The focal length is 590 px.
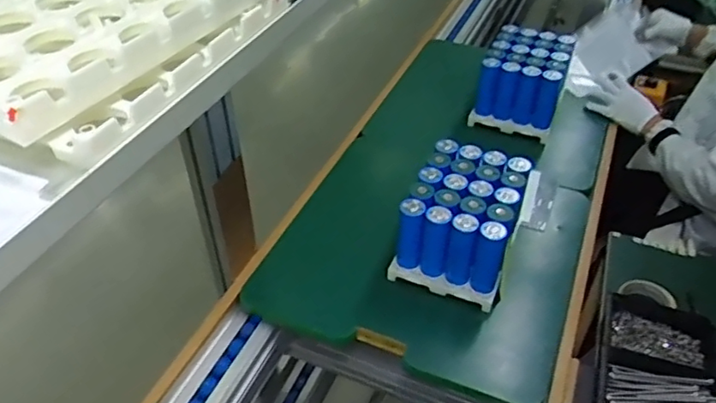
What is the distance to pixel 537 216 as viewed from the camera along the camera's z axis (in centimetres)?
109.0

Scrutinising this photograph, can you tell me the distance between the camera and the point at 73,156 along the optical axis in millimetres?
353

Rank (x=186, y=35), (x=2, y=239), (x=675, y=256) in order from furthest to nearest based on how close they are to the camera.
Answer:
(x=675, y=256)
(x=186, y=35)
(x=2, y=239)

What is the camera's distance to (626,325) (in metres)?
0.912

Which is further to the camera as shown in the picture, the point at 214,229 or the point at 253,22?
the point at 214,229

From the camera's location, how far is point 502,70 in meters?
1.235

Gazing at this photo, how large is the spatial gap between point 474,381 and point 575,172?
52.3cm

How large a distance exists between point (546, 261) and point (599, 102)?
0.505 m

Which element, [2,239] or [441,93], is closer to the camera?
[2,239]

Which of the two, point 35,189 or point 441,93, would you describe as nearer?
point 35,189

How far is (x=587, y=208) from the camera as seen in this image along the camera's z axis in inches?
44.52

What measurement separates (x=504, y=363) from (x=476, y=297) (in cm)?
11.3

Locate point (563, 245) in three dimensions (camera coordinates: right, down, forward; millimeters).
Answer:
(365, 78, 1050)

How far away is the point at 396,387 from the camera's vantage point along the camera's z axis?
101.5 centimetres

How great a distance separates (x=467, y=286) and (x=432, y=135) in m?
0.516

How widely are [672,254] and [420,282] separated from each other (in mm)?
476

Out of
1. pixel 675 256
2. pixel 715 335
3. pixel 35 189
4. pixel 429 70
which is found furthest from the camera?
pixel 429 70

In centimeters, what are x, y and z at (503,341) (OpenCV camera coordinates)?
(22.2, 21.4, 90.3)

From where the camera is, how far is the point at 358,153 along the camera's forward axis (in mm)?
1309

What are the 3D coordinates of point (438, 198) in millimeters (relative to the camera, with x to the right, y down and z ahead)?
(125, -5, 923)

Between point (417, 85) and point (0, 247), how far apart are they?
1140 millimetres

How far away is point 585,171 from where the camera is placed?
1.162 m

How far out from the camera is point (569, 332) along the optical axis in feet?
3.154
